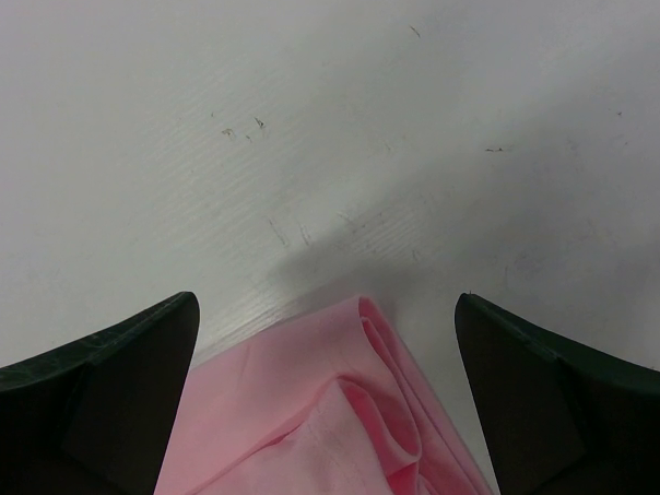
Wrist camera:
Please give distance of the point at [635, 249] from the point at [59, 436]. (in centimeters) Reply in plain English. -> Measured point to point, the point at [635, 249] and the point at [59, 436] are 19 centimetres apart.
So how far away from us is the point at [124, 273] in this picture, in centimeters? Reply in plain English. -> The distance between the lens and the point at [124, 273] is 21 centimetres.
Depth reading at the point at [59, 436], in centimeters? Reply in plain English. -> The distance from the camera to the point at [59, 436] is 8 centimetres.
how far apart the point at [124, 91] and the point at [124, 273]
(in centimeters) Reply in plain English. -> A string stretched from the point at [124, 91] to the point at [124, 273] would measure 9 centimetres.
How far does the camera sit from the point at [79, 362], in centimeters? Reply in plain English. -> As far as I can tell, the point at [79, 362] is 8 centimetres from the camera.
